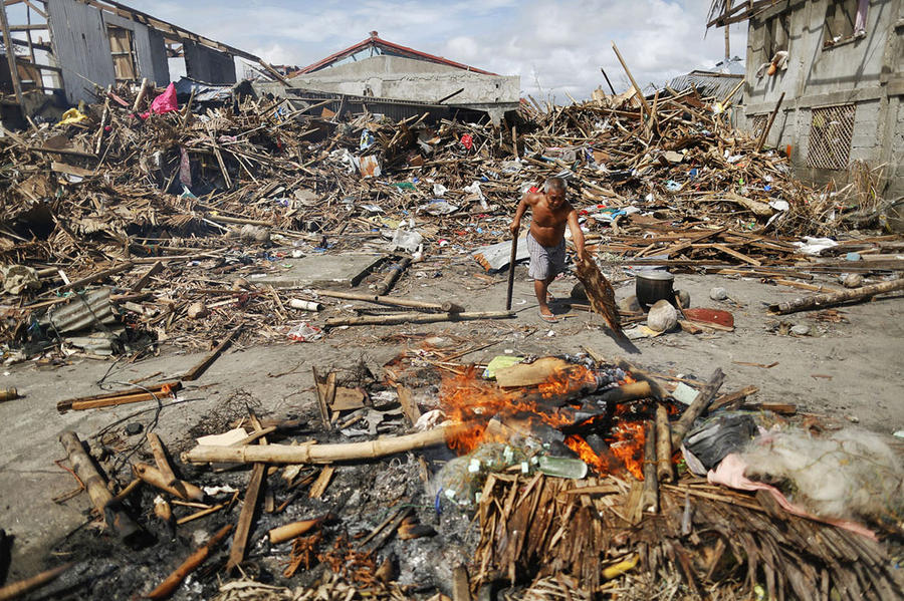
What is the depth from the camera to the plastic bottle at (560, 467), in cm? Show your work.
Edges: (537, 464), (589, 470)
Actual span across the view: about 35.6 cm
Apparent span = sqrt((589 - 537)^2 + (470 - 464)^2) = 52 px
Focal length: about 510 px
Depth = focal length * actual span / apparent span = 510 * 35.6 / 52 = 349.2 cm
